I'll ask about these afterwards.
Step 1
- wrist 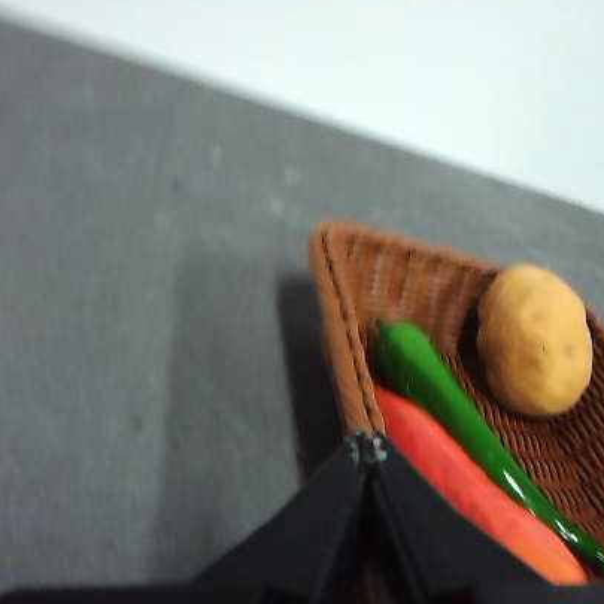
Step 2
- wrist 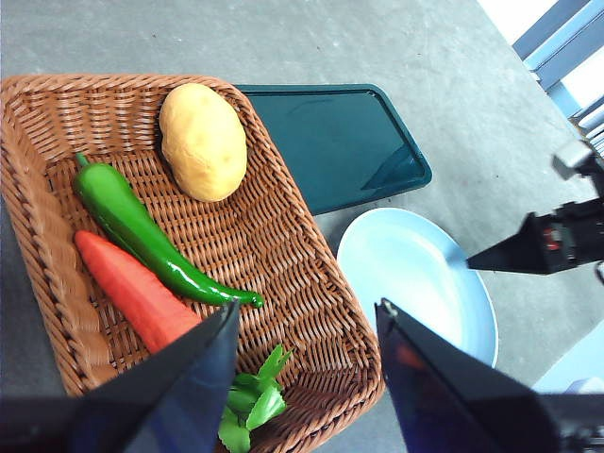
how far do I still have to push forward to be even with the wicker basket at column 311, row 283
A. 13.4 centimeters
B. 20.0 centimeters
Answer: B
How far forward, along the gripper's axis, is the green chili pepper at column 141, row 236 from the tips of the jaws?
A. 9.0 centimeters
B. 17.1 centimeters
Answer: B
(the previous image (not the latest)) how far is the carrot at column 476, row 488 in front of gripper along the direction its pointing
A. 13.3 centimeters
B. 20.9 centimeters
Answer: A
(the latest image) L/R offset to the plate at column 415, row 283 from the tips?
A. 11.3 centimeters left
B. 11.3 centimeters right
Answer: B
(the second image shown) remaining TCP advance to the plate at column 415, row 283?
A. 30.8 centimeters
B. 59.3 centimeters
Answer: A
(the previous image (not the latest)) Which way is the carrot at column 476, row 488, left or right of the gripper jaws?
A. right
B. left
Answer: A
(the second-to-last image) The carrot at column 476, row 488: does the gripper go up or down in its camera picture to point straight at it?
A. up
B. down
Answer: B
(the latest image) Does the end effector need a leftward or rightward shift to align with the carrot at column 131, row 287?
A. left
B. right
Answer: A
